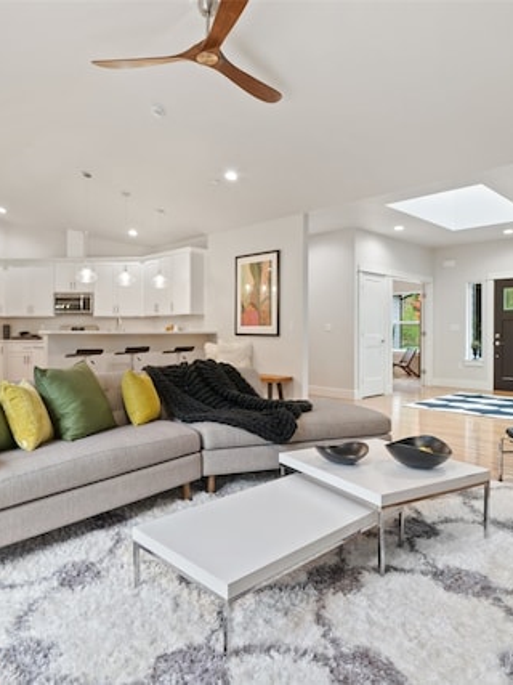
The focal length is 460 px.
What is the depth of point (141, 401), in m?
3.090
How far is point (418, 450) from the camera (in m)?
2.303
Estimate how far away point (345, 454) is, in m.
2.420
